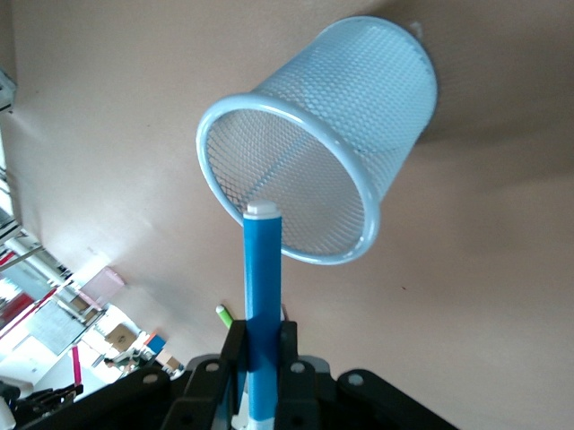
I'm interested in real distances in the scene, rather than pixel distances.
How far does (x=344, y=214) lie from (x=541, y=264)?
0.144 metres

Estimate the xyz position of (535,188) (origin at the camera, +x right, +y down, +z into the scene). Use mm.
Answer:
(132, -15, 184)

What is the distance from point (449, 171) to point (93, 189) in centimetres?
57.8

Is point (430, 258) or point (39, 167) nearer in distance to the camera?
point (430, 258)

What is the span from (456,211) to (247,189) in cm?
13.5

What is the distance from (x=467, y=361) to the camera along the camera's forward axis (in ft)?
1.096

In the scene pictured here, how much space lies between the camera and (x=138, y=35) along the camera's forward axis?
0.270 meters

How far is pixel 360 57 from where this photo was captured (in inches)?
5.50

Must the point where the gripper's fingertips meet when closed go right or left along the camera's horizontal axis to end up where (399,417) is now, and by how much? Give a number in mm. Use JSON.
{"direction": "right", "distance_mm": 41}

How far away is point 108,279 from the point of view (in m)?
0.996

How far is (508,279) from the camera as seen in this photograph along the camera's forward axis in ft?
0.780

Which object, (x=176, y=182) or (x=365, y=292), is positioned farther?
(x=176, y=182)

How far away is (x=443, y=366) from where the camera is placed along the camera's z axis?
365 mm

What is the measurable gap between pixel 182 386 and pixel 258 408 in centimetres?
4.9

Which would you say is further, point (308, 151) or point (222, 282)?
point (222, 282)

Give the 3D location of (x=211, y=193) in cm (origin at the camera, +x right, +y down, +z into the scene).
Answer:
(-8.5, -2.5, 38.0)

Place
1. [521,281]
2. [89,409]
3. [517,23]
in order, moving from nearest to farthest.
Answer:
[89,409]
[517,23]
[521,281]

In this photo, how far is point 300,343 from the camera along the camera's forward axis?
0.562m

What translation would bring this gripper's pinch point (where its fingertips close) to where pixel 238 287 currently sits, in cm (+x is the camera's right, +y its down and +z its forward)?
(-6.8, 4.9, 37.1)

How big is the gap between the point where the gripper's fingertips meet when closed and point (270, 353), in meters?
0.022

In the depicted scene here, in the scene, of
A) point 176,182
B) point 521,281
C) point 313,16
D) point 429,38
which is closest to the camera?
point 429,38

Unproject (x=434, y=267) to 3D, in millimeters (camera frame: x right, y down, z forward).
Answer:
(113, 40, 270)

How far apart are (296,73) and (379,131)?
0.038 metres

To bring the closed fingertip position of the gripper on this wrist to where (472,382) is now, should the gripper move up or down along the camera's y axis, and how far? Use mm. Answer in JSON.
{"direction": "down", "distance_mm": 113}

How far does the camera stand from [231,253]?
461 millimetres

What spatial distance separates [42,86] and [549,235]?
53.6 cm

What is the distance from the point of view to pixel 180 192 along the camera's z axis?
418 mm
